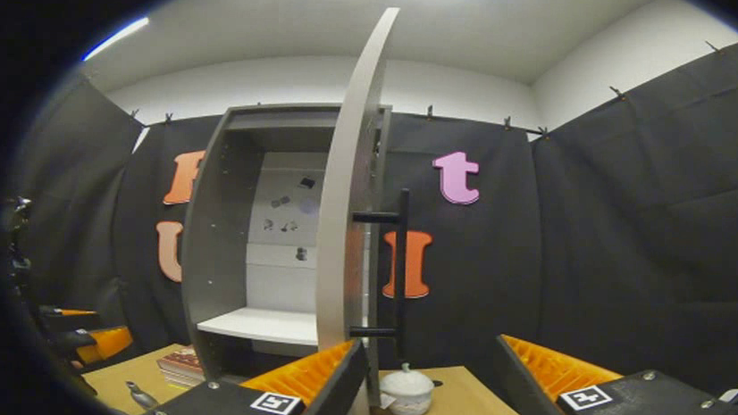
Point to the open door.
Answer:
(348, 261)

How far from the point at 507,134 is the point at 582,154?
0.436m

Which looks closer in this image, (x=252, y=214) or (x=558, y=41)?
(x=252, y=214)

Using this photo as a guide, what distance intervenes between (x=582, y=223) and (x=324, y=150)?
106.2 cm

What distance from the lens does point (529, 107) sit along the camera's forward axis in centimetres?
218.6

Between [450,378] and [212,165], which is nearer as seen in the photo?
[212,165]

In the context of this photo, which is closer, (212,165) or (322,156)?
(212,165)

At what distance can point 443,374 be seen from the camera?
2.703 ft

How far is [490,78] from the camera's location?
2.246 metres

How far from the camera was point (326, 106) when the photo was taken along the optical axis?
0.670m

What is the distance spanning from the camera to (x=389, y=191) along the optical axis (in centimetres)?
122.5

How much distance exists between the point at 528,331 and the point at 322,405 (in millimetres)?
1324

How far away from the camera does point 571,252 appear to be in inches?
38.24

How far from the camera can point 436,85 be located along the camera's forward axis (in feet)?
7.147

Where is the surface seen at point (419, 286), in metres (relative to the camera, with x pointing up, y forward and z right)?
(-0.367, 1.101, 0.200)

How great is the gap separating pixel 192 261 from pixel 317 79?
184.5cm

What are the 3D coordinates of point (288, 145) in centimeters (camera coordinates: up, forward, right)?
(22.1, 84.5, -25.6)

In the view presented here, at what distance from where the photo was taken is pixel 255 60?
198.7 centimetres
